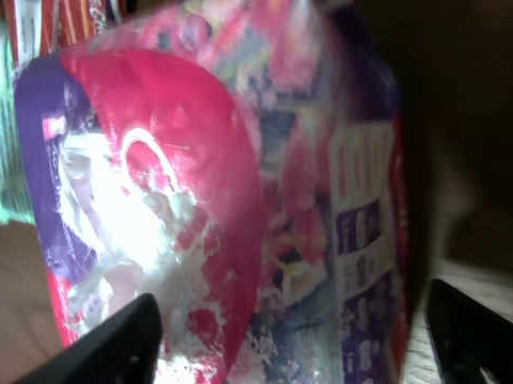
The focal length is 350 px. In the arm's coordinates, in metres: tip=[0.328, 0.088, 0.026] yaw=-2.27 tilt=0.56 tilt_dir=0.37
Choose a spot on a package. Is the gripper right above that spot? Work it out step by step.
Package: at (208, 122)
Where the gripper would land: (282, 317)
Error right in the image: about -0.006 m
Error up in the image: about 0.052 m
Image right, in the arm's axes = (cos(yaw), sin(yaw)) = (cos(-2.27), sin(-2.27)) = (-0.644, -0.765)
Image up, in the arm's axes = (-sin(yaw), cos(yaw)) = (0.765, -0.644)
Move = error right * image right + error up * image up = -0.006 * (-0.644, -0.765) + 0.052 * (0.765, -0.644) = (0.044, -0.029) m
Goal = tip + move = (0.328, 0.088) + (0.044, -0.029) = (0.372, 0.059) m
Length of the move = sqrt(0.044^2 + (-0.029)^2) = 0.053 m
Lined up (within 0.02 m)? 0.053 >= 0.02, so no
